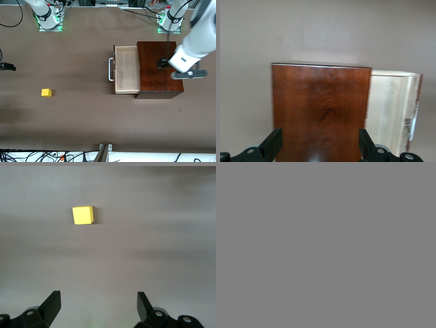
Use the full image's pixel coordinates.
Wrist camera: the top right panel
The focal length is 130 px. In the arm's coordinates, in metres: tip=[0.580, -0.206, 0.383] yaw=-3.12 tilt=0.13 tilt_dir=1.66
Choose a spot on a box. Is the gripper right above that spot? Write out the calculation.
Box: pixel (321, 108)
Spot straight below the gripper: (324, 91)
Offset right in the picture ≈ -0.009 m
Offset up in the picture ≈ -0.046 m
Picture right, in the arm's axes = (cos(yaw), sin(yaw)) = (cos(-3.12), sin(-3.12)) = (-1.000, -0.022)
Picture up, in the arm's axes = (-sin(yaw), cos(yaw)) = (0.022, -1.000)
Move = offset right × picture right + offset up × picture up = -0.009 × (-1.000, -0.022) + (-0.046) × (0.022, -1.000) = (0.008, 0.046) m
New position = tip + move = (0.580, -0.206) + (0.008, 0.046) = (0.588, -0.160) m
Length of the move = √(0.008² + 0.046²) = 0.047 m
Lined up (within 0.02 m)? 0.047 ≥ 0.02, so no
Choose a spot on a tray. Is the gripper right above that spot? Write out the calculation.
Tray: pixel (392, 108)
Spot straight below the gripper: (324, 91)
Offset right in the picture ≈ 0.232 m
Offset up in the picture ≈ -0.094 m
Picture right, in the arm's axes = (cos(yaw), sin(yaw)) = (cos(-3.12), sin(-3.12)) = (-1.000, -0.022)
Picture up, in the arm's axes = (-sin(yaw), cos(yaw)) = (0.022, -1.000)
Move = offset right × picture right + offset up × picture up = 0.232 × (-1.000, -0.022) + (-0.094) × (0.022, -1.000) = (-0.234, 0.089) m
New position = tip + move = (0.580, -0.206) + (-0.234, 0.089) = (0.346, -0.117) m
Length of the move = √((-0.234)² + 0.089²) = 0.250 m
Lined up (within 0.02 m)? 0.250 ≥ 0.02, so no
